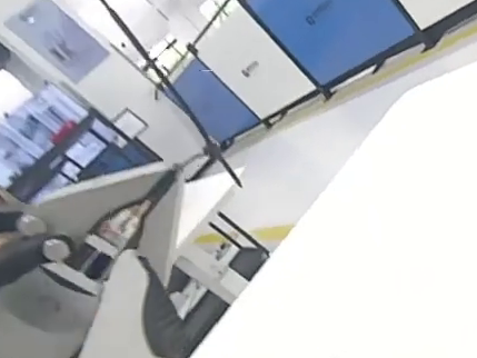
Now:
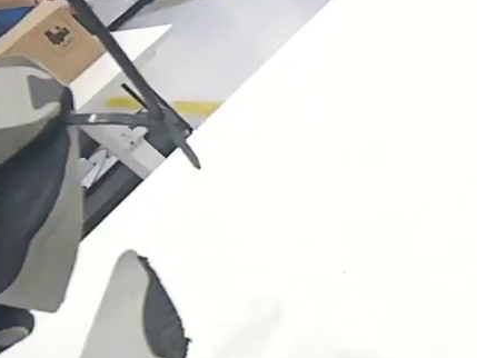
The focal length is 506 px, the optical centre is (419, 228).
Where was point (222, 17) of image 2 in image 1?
[288, 150]
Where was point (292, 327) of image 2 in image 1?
out of view
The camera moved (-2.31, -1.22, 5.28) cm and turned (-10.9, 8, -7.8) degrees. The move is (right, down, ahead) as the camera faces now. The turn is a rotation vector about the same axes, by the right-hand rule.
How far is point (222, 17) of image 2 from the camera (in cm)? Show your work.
In image 1: (288, 150)
Lens distortion: small
Corrected for the turn = (288, 150) rotated by (10.9, -8, 7.8) degrees = (220, 16)
Disparity in x = 220 - 222 = -2 px, too small to triangulate
Estimated depth ≈ 329.4 cm
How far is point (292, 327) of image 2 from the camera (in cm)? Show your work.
In image 1: out of view, so can't triangulate
Estimated depth ≈ 27.1 cm
